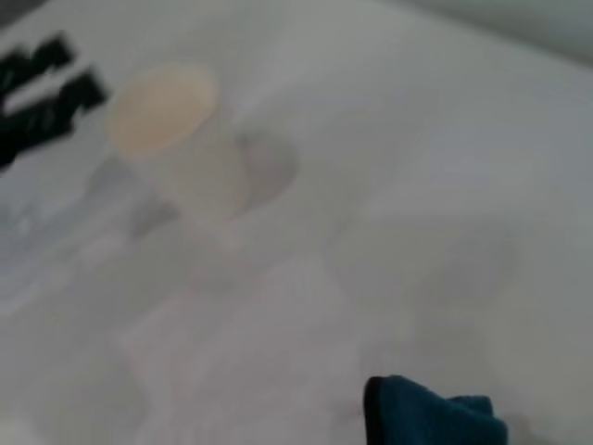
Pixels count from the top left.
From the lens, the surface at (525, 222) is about 12.5 inches away.
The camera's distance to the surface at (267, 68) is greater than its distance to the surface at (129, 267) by 3.3 inches.
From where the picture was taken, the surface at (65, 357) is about 13.3 inches away.
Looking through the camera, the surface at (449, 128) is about 14.6 inches away.
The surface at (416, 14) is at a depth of 17.6 inches.
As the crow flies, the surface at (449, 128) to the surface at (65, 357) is 11.0 inches.
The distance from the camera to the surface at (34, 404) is 12.8 inches.
